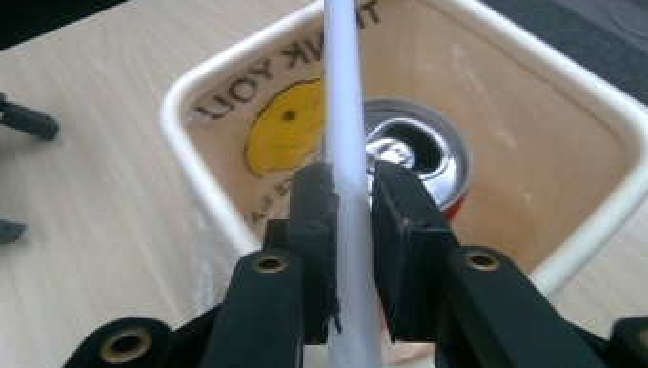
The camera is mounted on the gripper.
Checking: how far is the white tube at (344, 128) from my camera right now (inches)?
approximately 4.5 inches

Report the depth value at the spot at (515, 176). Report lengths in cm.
approximately 23.1 centimetres

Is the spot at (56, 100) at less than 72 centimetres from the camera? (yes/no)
yes

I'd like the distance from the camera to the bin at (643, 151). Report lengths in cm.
approximately 15.6 centimetres

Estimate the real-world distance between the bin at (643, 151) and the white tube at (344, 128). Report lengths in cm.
approximately 12.1 centimetres

